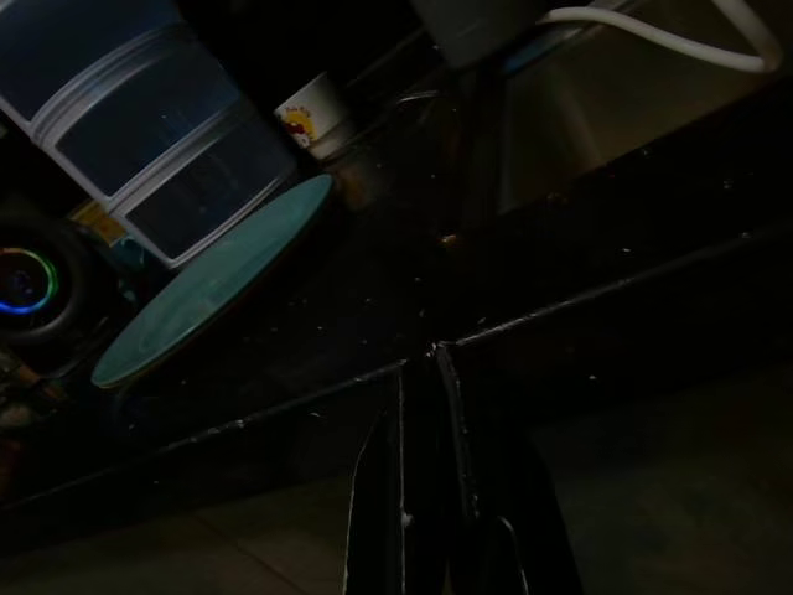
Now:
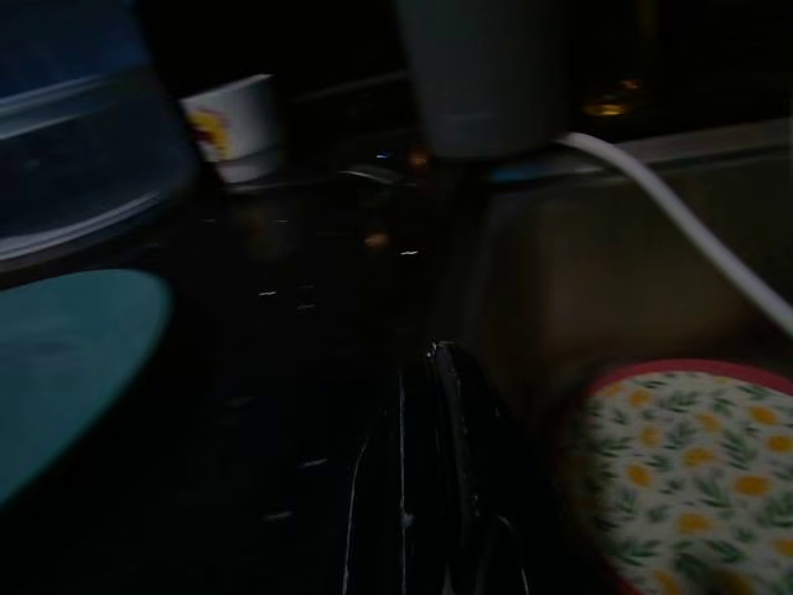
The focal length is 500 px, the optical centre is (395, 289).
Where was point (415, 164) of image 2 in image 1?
[445, 80]
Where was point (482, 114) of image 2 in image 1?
[480, 23]
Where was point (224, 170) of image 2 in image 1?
[315, 149]
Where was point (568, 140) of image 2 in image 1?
[547, 18]
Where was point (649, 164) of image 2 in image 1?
[614, 9]
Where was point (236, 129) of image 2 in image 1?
[315, 116]
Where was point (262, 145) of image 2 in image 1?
[336, 121]
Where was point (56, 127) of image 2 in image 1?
[207, 149]
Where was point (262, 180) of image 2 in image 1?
[343, 144]
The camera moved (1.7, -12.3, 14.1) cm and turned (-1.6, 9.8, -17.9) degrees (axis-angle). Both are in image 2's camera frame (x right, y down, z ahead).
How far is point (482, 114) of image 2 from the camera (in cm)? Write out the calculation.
Same point in image 1: (480, 23)
Lens distortion: small
Without the rotation = (480, 23) rotated by (1.6, -9.8, 17.9) degrees = (474, 38)
Disparity in y = 38 - 114 = -76 px
Pixels from centre = 38 - 289 = -251 px
Depth = (focal length * move down - pixels from centre * move ahead) / disparity = (500 * (-12.3) - (-251) * 14.1) / (-76) = (-6150 - (-3539.1)) / (-76) = -2610.9 / (-76) = 34.4 cm
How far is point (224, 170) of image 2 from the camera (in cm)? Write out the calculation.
Same point in image 1: (315, 149)
Lens distortion: small
Without the rotation = (315, 149) rotated by (1.6, -9.8, 17.9) degrees = (277, 96)
Disparity in y = 96 - 170 = -74 px
Pixels from centre = 96 - 289 = -193 px
Depth = (focal length * move down - pixels from centre * move ahead) / disparity = (500 * (-12.3) - (-193) * 14.1) / (-74) = (-6150 - (-2721.3)) / (-74) = -3428.7 / (-74) = 46.3 cm
